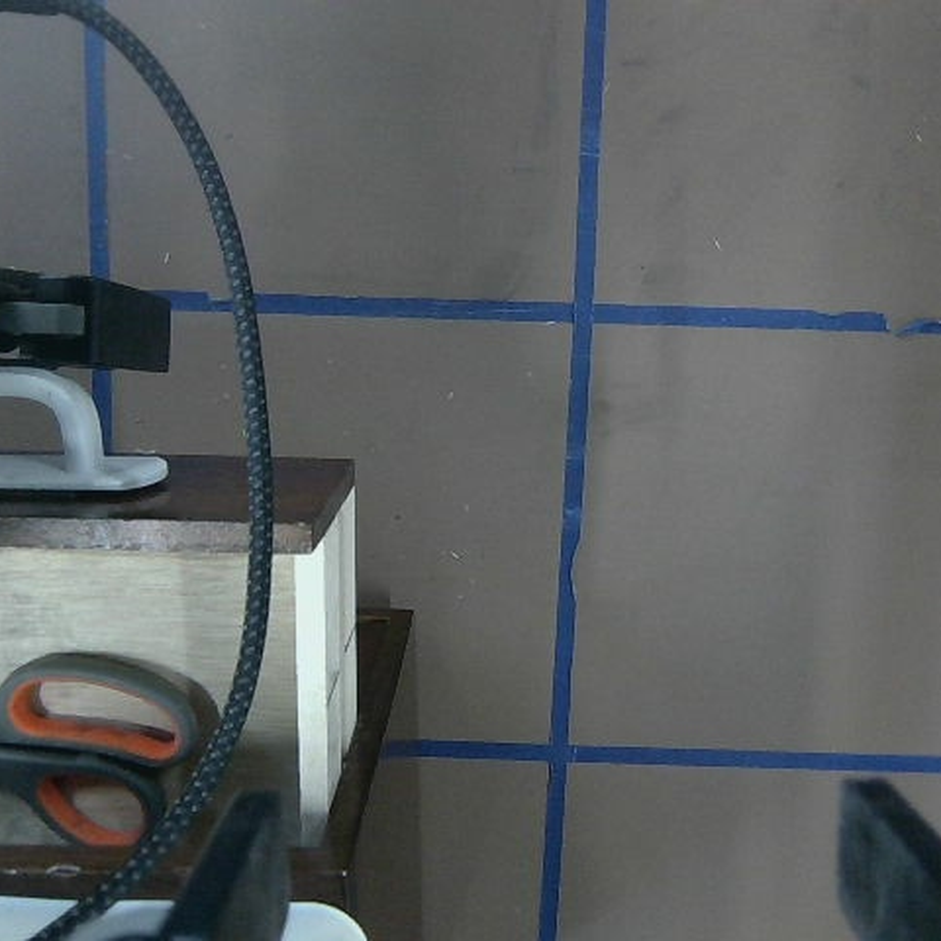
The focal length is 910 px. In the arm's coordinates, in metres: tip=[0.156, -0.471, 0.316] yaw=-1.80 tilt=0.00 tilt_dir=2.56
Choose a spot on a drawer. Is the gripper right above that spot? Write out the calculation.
Drawer: pixel (328, 630)
Spot straight below the gripper: (517, 518)
Gap right in the picture ≈ -0.068 m
Gap up in the picture ≈ -0.011 m
Picture right, in the arm's axes = (cos(yaw), sin(yaw)) = (cos(-1.80), sin(-1.80)) = (-0.227, -0.974)
Picture up, in the arm's axes = (-sin(yaw), cos(yaw)) = (0.974, -0.227)
Move = gap right · picture right + gap up · picture up = -0.068 · (-0.227, -0.974) + (-0.011) · (0.974, -0.227) = (0.005, 0.069) m
New position = tip + move = (0.156, -0.471) + (0.005, 0.069) = (0.161, -0.402) m
Distance to move = √(0.005² + 0.069²) = 0.069 m
Lined up (within 0.02 m)? 0.069 ≥ 0.02, so no
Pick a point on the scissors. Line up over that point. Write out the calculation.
Scissors: pixel (42, 738)
Spot straight below the gripper: (517, 518)
Gap right in the picture ≈ -0.175 m
Gap up in the picture ≈ -0.051 m
Picture right, in the arm's axes = (cos(yaw), sin(yaw)) = (cos(-1.80), sin(-1.80)) = (-0.227, -0.974)
Picture up, in the arm's axes = (-sin(yaw), cos(yaw)) = (0.974, -0.227)
Move = gap right · picture right + gap up · picture up = -0.175 · (-0.227, -0.974) + (-0.051) · (0.974, -0.227) = (-0.010, 0.182) m
New position = tip + move = (0.156, -0.471) + (-0.010, 0.182) = (0.146, -0.289) m
Distance to move = √((-0.010)² + 0.182²) = 0.182 m
Already lined up (within 0.02 m)? 0.182 ≥ 0.02, so no
